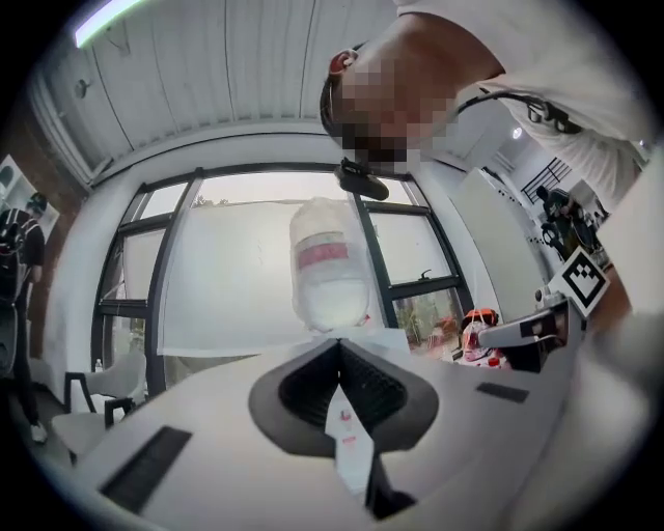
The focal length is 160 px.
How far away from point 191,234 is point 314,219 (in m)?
1.29

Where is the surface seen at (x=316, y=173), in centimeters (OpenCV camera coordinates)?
(-19.6, -101.4, 160.8)

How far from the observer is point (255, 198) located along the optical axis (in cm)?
131.9

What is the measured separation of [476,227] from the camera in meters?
1.09

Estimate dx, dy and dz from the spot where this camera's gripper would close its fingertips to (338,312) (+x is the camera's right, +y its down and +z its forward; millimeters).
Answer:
(4, 82, 311)

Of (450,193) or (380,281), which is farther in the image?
(450,193)

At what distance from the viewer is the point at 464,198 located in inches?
46.02

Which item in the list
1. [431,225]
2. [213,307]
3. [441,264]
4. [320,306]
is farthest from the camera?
[431,225]

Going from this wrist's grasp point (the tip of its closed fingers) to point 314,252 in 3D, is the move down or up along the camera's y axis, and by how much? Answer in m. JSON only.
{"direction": "up", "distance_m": 0.088}

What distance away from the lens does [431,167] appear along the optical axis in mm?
1581

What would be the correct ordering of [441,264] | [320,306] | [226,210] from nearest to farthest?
[320,306]
[226,210]
[441,264]

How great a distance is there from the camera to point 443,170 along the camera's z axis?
166.7 cm

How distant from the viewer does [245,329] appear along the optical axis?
2.884ft

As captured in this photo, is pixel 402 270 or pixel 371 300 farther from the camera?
pixel 402 270

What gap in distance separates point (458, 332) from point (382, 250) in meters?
1.08

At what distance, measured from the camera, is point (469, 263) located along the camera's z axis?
3.918 feet

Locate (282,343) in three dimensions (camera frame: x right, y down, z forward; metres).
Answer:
(-0.323, 0.502, 0.890)

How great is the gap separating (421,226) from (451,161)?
1463 mm

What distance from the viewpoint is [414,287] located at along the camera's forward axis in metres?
1.15

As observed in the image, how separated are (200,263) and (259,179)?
102.4cm

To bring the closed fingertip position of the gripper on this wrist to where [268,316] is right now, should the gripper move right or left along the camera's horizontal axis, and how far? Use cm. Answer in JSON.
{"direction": "left", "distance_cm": 43.6}

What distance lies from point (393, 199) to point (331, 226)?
59.12 inches

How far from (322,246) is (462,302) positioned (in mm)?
1545

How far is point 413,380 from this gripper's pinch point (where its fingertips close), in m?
0.06

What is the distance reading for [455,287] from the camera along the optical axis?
1309 millimetres

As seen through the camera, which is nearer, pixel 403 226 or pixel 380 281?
pixel 380 281

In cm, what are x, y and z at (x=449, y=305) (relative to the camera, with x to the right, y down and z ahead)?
(112.5, 40.7, 129.9)
